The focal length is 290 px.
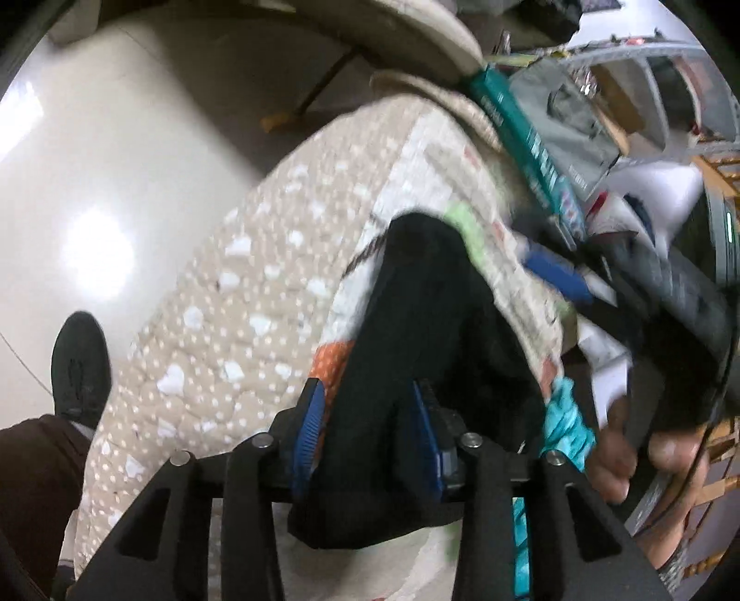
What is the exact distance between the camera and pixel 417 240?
0.20 metres

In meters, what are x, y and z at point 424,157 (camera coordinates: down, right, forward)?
(-0.171, 0.063, 0.282)

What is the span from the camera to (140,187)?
0.34 meters

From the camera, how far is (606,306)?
0.520 ft

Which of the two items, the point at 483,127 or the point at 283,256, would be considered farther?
the point at 483,127

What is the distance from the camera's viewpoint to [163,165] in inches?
14.71

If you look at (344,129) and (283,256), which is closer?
(283,256)

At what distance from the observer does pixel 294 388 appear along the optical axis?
143 mm

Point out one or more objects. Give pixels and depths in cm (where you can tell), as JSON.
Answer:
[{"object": "black pants", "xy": [430, 333]}, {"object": "glossy cream tiled floor", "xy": [93, 185]}, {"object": "beige quilted bedcover", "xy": [259, 287], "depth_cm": 15.9}]

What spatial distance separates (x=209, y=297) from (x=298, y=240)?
69 mm

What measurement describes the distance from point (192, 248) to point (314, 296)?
14.95 inches

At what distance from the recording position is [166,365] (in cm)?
12.3

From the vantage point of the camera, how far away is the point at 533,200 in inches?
19.86

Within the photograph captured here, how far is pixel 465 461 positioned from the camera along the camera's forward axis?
0.237ft

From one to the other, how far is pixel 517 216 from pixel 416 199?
0.389ft

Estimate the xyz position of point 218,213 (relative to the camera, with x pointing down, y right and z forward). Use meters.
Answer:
(-0.180, -0.279, 0.453)

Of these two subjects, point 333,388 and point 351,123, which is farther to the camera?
point 351,123

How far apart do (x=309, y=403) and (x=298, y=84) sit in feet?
2.88
